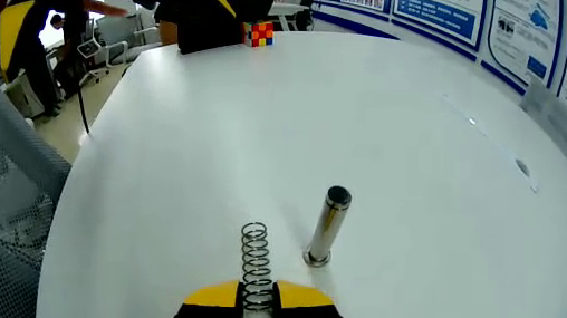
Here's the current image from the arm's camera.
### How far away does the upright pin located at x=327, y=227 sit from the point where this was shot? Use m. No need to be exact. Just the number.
0.10

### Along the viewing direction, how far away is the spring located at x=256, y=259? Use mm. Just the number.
136

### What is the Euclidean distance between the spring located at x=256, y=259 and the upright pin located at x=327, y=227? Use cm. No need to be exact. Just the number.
5

